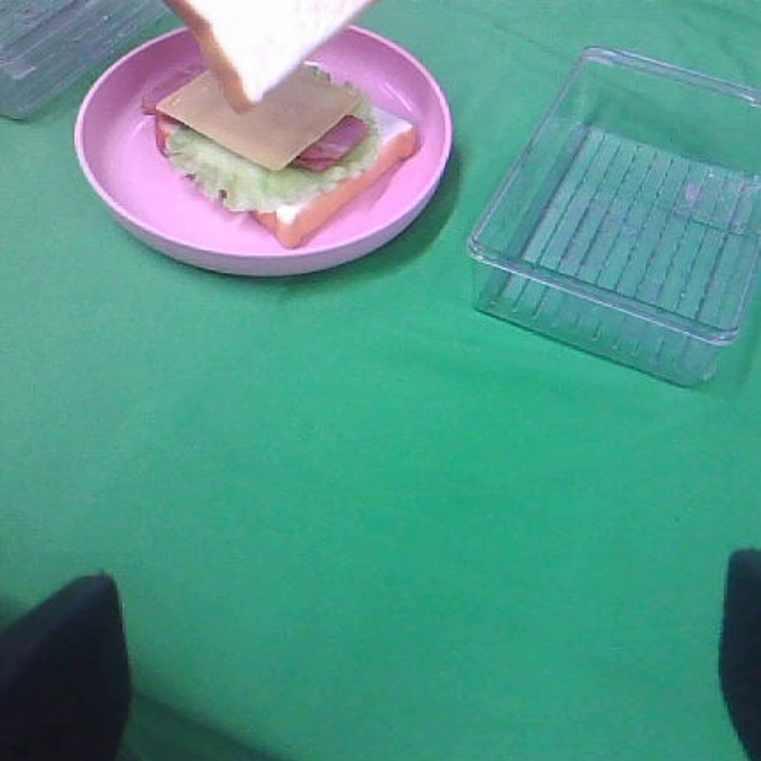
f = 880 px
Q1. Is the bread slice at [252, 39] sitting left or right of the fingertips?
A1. Should be left.

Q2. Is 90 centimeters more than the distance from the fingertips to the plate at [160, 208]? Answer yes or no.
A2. yes

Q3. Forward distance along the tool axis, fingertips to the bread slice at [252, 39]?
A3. 329 millimeters.

